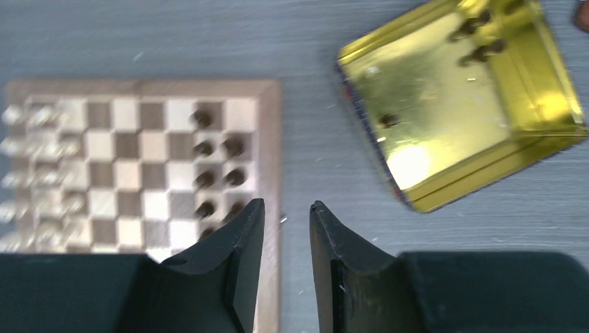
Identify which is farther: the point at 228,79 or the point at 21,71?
the point at 21,71

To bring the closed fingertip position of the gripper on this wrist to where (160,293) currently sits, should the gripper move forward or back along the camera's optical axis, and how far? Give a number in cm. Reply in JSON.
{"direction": "back", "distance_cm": 11.0}

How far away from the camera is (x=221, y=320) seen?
62 mm

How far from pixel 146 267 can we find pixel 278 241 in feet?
0.93

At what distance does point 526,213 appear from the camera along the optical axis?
32.0 centimetres

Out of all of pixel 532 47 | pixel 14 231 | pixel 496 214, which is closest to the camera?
pixel 532 47

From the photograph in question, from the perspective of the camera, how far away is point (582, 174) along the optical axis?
313 millimetres

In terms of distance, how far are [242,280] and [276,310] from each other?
0.863ft

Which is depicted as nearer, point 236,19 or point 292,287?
point 236,19

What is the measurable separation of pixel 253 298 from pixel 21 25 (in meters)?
0.41

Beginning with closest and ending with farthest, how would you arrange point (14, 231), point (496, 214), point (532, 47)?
point (532, 47) < point (496, 214) < point (14, 231)

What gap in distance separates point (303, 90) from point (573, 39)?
277mm

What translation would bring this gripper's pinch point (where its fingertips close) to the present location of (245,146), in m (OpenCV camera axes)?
(-0.042, -0.042, 0.153)

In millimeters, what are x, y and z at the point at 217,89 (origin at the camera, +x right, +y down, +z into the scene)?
(-73, -80, 298)

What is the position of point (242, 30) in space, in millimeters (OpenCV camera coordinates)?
(-51, -148, 315)

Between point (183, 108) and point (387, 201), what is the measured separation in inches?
9.22

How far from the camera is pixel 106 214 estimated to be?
316mm

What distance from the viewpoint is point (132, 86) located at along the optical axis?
0.30 meters

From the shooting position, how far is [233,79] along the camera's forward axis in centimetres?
29.7

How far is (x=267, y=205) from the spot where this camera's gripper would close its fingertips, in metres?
0.16

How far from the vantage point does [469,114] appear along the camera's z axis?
1.014ft

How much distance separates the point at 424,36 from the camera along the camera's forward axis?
30.3cm

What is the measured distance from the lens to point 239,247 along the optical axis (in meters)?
0.09

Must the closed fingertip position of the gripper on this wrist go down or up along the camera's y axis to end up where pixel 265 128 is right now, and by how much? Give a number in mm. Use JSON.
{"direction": "up", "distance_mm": 59}

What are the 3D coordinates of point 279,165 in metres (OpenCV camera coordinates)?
(-0.011, -0.005, 0.304)

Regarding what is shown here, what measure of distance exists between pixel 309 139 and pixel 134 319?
0.30 meters

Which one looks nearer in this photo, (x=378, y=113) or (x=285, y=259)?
(x=378, y=113)
